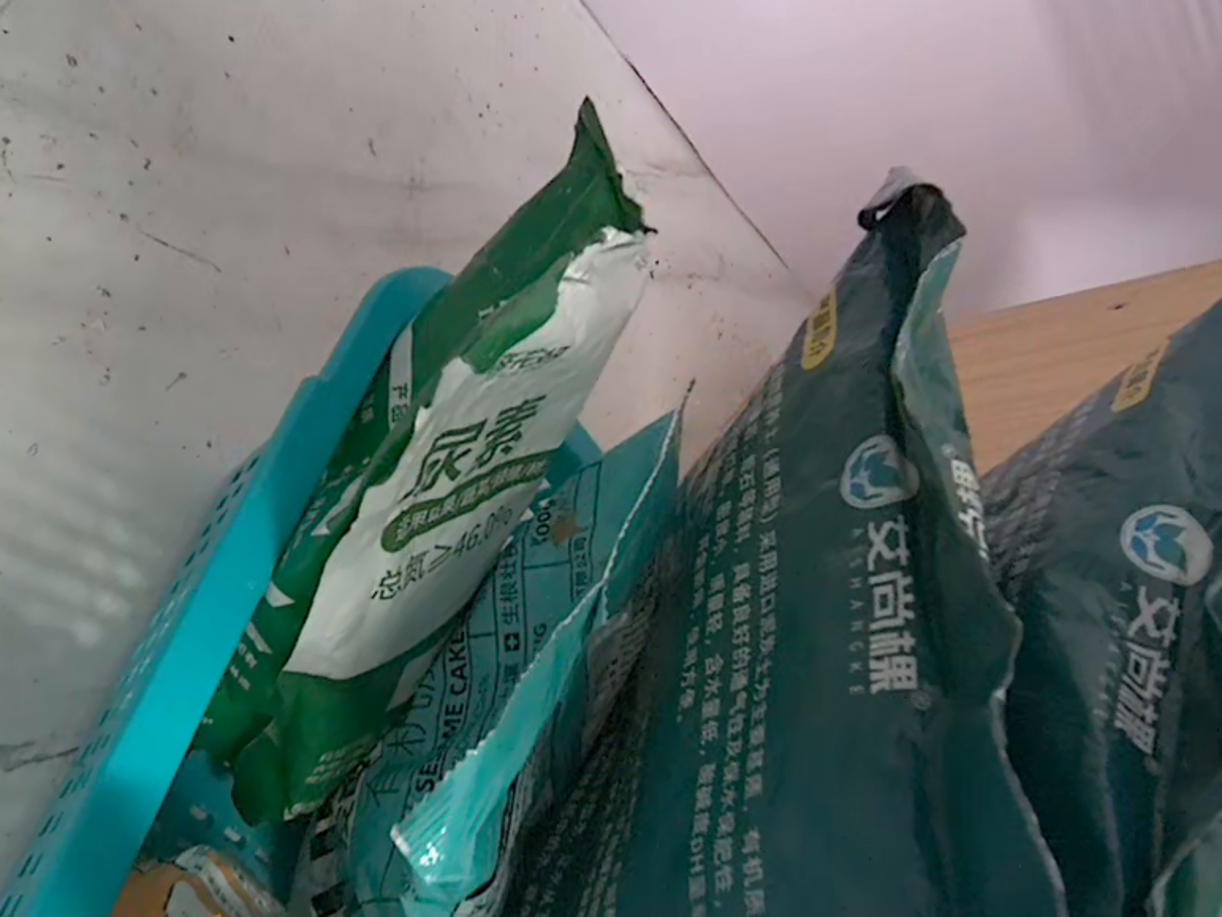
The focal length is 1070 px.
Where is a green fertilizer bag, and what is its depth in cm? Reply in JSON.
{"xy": [401, 555], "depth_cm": 25.9}
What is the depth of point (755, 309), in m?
0.696
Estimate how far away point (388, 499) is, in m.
0.233
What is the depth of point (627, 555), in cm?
27.2
